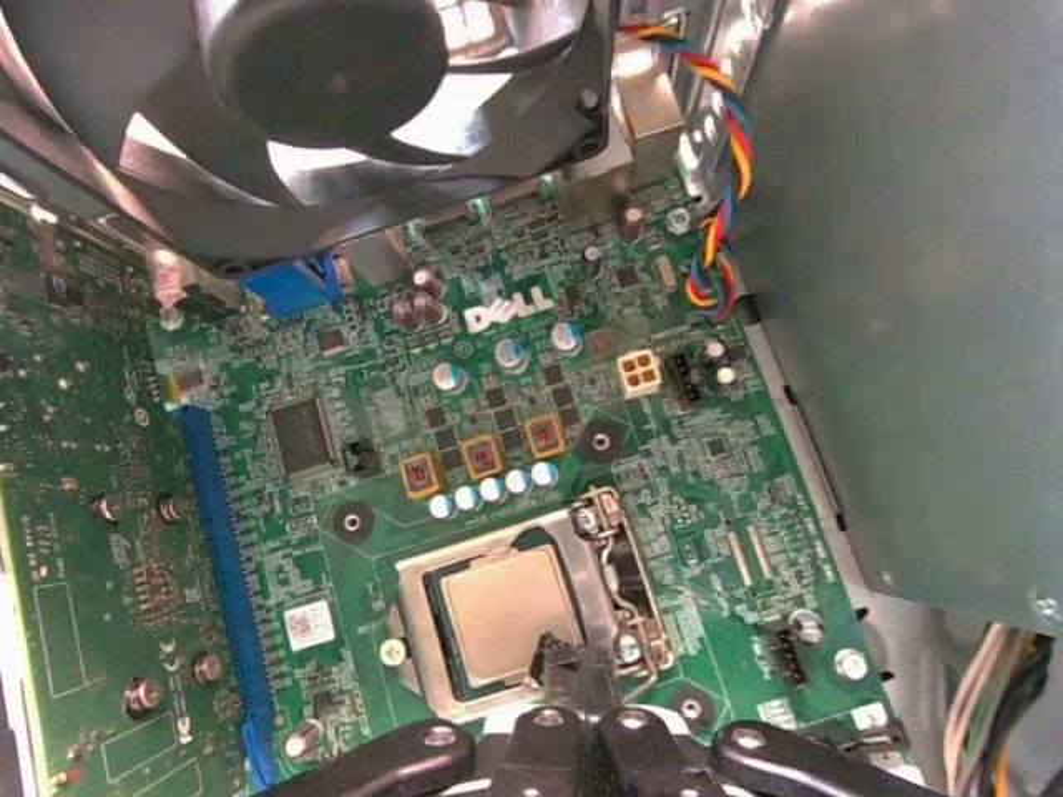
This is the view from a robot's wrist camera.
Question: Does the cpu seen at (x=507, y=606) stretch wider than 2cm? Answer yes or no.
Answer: yes

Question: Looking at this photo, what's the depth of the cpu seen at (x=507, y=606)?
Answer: Looks like 17.8cm.

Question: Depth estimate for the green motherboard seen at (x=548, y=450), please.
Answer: Around 18.5cm.

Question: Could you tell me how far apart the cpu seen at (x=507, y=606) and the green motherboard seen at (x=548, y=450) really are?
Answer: That's roughly 4.4cm.

